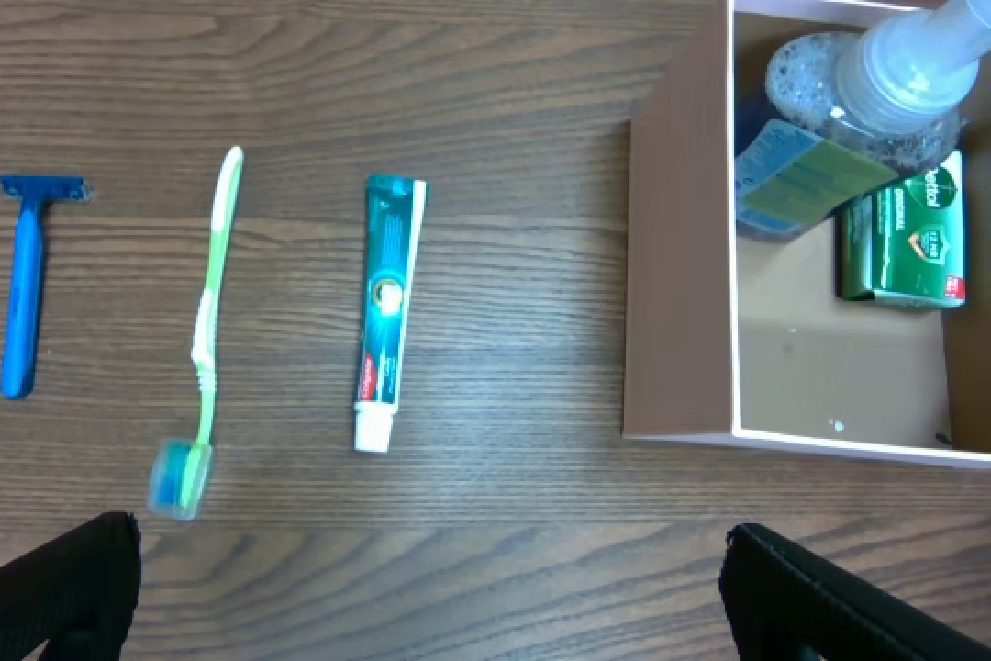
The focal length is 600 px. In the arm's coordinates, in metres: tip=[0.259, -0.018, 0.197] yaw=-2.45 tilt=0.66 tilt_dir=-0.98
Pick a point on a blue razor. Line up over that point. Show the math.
Blue razor: pixel (43, 190)
Spot straight below the gripper: (398, 482)
Error right in the picture ≈ -0.184 m
Error up in the picture ≈ 0.143 m
Picture right, in the arm's axes = (cos(yaw), sin(yaw)) = (cos(-2.45), sin(-2.45)) = (-0.770, -0.638)
Picture up, in the arm's axes = (-sin(yaw), cos(yaw)) = (0.638, -0.770)
Move = error right × picture right + error up × picture up = -0.184 × (-0.770, -0.638) + 0.143 × (0.638, -0.770) = (0.233, 0.007) m
Goal = tip + move = (0.259, -0.018) + (0.233, 0.007) = (0.492, -0.011) m
Distance to move = √(0.233² + 0.007²) = 0.233 m
Lined up to begin with (within 0.02 m)? 0.233 ≥ 0.02, so no
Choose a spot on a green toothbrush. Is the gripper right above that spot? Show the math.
Green toothbrush: pixel (182, 467)
Spot straight below the gripper: (398, 482)
Error right in the picture ≈ -0.101 m
Error up in the picture ≈ 0.007 m
Picture right, in the arm's axes = (cos(yaw), sin(yaw)) = (cos(-2.45), sin(-2.45)) = (-0.770, -0.638)
Picture up, in the arm's axes = (-sin(yaw), cos(yaw)) = (0.638, -0.770)
Move = error right × picture right + error up × picture up = -0.101 × (-0.770, -0.638) + 0.007 × (0.638, -0.770) = (0.082, 0.059) m
Goal = tip + move = (0.259, -0.018) + (0.082, 0.059) = (0.341, 0.041) m
Distance to move = √(0.082² + 0.059²) = 0.101 m
Lined up (within 0.02 m)? 0.101 ≥ 0.02, so no
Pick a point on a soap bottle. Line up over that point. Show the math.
Soap bottle: pixel (846, 127)
Spot straight below the gripper: (398, 482)
Error right in the picture ≈ 0.172 m
Error up in the picture ≈ 0.142 m
Picture right, in the arm's axes = (cos(yaw), sin(yaw)) = (cos(-2.45), sin(-2.45)) = (-0.770, -0.638)
Picture up, in the arm's axes = (-sin(yaw), cos(yaw)) = (0.638, -0.770)
Move = error right × picture right + error up × picture up = 0.172 × (-0.770, -0.638) + 0.142 × (0.638, -0.770) = (-0.042, -0.219) m
Goal = tip + move = (0.259, -0.018) + (-0.042, -0.219) = (0.217, -0.237) m
Distance to move = √((-0.042)² + (-0.219)²) = 0.223 m
Lined up to begin with (within 0.02 m)? 0.223 ≥ 0.02, so no
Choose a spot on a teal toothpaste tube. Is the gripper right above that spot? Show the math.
Teal toothpaste tube: pixel (393, 191)
Spot straight below the gripper: (398, 482)
Error right in the picture ≈ -0.006 m
Error up in the picture ≈ 0.151 m
Picture right, in the arm's axes = (cos(yaw), sin(yaw)) = (cos(-2.45), sin(-2.45)) = (-0.770, -0.638)
Picture up, in the arm's axes = (-sin(yaw), cos(yaw)) = (0.638, -0.770)
Move = error right × picture right + error up × picture up = -0.006 × (-0.770, -0.638) + 0.151 × (0.638, -0.770) = (0.101, -0.112) m
Goal = tip + move = (0.259, -0.018) + (0.101, -0.112) = (0.360, -0.130) m
Distance to move = √(0.101² + (-0.112)²) = 0.151 m
Lined up (within 0.02 m)? 0.151 ≥ 0.02, so no
